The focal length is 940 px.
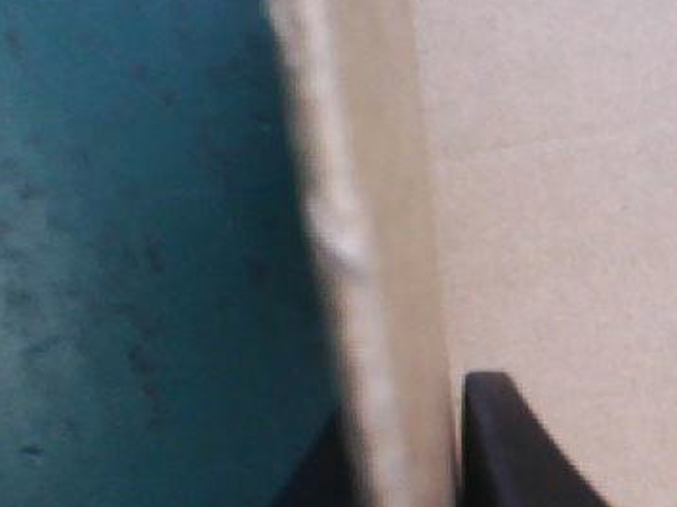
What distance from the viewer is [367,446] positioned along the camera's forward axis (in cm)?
9.4

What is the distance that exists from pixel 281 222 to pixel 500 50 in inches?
1.90

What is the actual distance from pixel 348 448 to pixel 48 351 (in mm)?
92

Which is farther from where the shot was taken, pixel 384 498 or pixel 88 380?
pixel 88 380

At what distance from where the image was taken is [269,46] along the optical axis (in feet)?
0.52

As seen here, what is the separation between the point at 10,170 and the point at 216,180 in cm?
3.4

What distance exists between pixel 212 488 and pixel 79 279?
1.83 inches

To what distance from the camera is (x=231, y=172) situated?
0.16 m

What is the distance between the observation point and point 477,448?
0.10 m

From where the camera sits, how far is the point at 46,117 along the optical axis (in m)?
0.16

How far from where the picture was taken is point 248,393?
0.577 ft

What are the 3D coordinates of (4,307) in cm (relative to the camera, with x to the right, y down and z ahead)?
(-5.8, 0.9, 17.2)

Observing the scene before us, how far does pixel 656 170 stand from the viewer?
0.527ft

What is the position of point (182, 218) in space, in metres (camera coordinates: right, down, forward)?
(-0.027, -0.006, 0.166)

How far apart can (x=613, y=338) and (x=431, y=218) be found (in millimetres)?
42

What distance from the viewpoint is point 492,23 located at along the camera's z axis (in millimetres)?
153

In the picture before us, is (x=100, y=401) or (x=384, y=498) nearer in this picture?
(x=384, y=498)

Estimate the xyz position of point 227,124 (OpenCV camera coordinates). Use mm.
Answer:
(-19, -22, 162)

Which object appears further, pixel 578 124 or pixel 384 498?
pixel 578 124

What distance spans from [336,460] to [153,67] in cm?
8.7

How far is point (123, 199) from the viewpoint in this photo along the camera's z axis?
16.6cm
